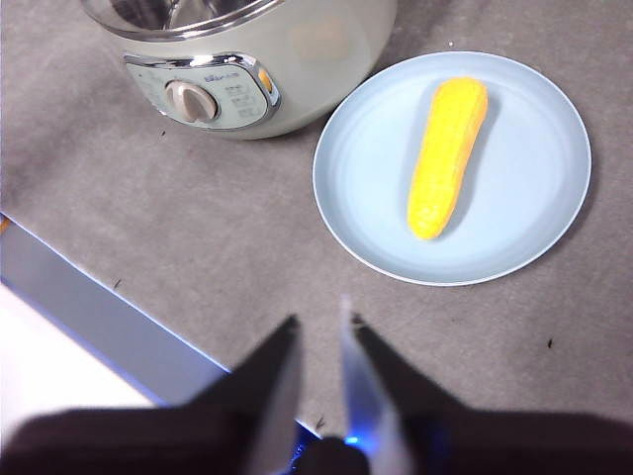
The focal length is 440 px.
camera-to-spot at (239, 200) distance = 396 millimetres
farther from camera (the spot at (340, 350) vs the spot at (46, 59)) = The spot at (46, 59)
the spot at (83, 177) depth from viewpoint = 452 millimetres
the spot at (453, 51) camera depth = 402 millimetres
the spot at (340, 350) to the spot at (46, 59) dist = 513 millimetres
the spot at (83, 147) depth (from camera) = 470 millimetres
